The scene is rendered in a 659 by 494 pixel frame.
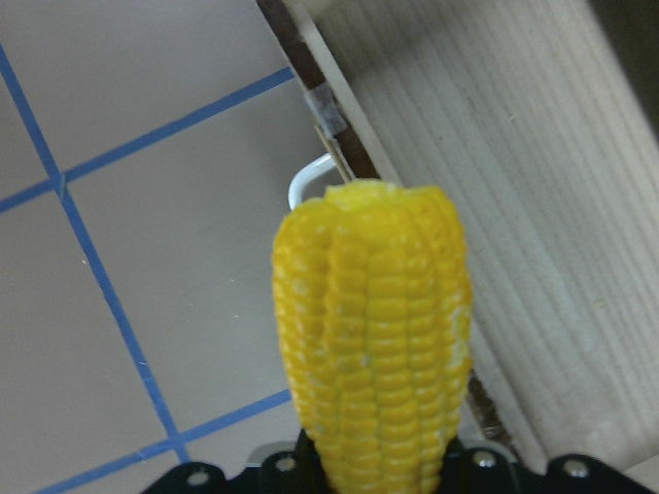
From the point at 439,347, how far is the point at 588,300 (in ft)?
0.634

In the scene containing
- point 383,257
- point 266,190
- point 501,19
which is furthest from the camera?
point 266,190

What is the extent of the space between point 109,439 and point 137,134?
0.841 ft

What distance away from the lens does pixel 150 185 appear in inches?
15.26

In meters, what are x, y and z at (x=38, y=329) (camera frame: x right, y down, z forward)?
(-0.245, 0.067, 0.397)

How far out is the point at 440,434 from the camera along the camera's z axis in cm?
12.0

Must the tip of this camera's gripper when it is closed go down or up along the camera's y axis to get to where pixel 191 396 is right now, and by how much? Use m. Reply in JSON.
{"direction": "down", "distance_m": 0.066}

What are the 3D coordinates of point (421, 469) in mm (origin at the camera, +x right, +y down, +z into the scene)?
(23, 56, 121)

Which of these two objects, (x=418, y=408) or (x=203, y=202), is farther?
(x=203, y=202)

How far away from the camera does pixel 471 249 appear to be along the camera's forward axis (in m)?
0.266

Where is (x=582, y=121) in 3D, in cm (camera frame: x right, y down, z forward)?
(13.5, -6.9, 25.7)

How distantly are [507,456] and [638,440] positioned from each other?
21.4 centimetres

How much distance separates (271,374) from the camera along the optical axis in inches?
15.56

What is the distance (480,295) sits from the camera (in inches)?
10.51

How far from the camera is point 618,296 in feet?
0.865

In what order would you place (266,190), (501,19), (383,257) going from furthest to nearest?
(266,190) > (501,19) > (383,257)

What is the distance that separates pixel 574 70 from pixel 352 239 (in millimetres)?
218

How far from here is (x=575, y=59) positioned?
25.4cm

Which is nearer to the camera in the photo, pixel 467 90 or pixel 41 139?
pixel 467 90

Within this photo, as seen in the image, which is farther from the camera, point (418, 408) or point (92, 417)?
point (92, 417)

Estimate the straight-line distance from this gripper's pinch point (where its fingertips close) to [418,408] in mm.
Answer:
51

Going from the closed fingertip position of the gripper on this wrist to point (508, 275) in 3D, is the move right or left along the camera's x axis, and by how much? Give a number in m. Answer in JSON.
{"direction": "right", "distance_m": 0.085}

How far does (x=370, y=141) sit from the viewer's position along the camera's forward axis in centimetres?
21.8

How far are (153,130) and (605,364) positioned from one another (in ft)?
1.174

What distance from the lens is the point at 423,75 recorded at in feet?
0.851

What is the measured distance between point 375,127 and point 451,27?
2.61 inches

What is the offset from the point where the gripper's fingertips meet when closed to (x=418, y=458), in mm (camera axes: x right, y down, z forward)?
(9, -5, -41)
